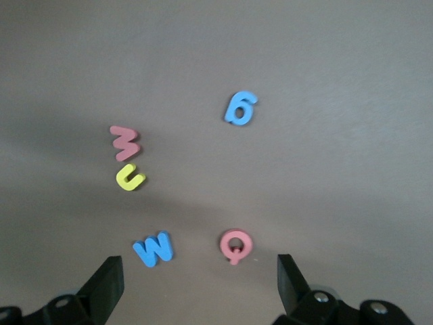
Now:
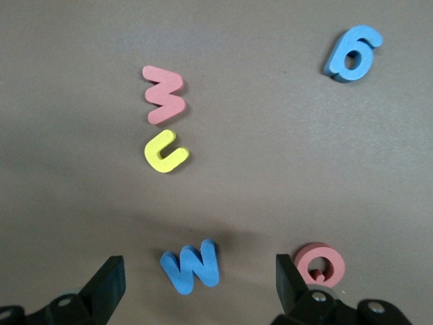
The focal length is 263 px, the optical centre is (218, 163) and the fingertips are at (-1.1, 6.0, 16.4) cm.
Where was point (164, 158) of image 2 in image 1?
[129, 181]
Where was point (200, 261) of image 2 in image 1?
[158, 245]
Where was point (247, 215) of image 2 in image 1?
[187, 213]
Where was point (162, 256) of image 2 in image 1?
[134, 243]
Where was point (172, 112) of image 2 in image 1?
[131, 152]
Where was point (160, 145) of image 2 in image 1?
[126, 173]
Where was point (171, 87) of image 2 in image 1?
[129, 137]
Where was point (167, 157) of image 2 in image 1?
[131, 180]
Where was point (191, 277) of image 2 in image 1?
[154, 255]
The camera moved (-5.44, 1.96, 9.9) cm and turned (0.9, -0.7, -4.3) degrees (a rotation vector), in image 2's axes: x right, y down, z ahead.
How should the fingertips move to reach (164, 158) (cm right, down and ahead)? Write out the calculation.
Match in image 1: (129, 181)
Lens distortion: small
Without the rotation = (129, 181) rotated by (-0.9, 0.7, 4.3) degrees = (131, 178)
Shift in x = 131 - 164 = -33 px
Pixels from centre = 131 - 218 = -87 px
Depth = (focal length × move right - pixels from centre × move ahead) / shift = (263 × (-5.44) - (-87) × 9.9) / (-33) = (-1430.72 - (-861.3)) / (-33) = -569.42 / (-33) = 17.3 cm
Right of the camera = (x - centre x) × depth / focal length = (164 - 218) × 17.3 / 263 = -3.6 cm
Down from the camera = (y - centre y) × depth / focal length = (158 - 163) × 17.3 / 263 = -0.3 cm
From the fingertips = (right, down, depth) - fingertips = (-3.6, -0.3, 17.3) - (-1.1, 6.0, 16.4) = (-2.5, -6.3, 0.9) cm
Between the fingers? no
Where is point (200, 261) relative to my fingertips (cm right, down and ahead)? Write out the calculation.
Match in image 1: (158, 245)
Lens distortion: small
Without the rotation = (158, 245) rotated by (-0.9, 0.7, 4.3) degrees = (155, 245)
Shift in x = 155 - 200 = -45 px
Pixels from centre = 155 - 218 = -63 px
Depth = (focal length × move right - pixels from centre × move ahead) / shift = (263 × (-5.44) - (-63) × 9.9) / (-45) = (-1430.72 - (-623.7)) / (-45) = -807.02 / (-45) = 17.9 cm
Right of the camera = (x - centre x) × depth / focal length = (200 - 218) × 17.9 / 263 = -1.2 cm
Down from the camera = (y - centre y) × depth / focal length = (261 - 163) × 17.9 / 263 = 6.7 cm
From the fingertips = (right, down, depth) - fingertips = (-1.2, 6.7, 17.9) - (-1.1, 6.0, 16.4) = (-0.1, 0.7, 1.5) cm
Between the fingers? maybe
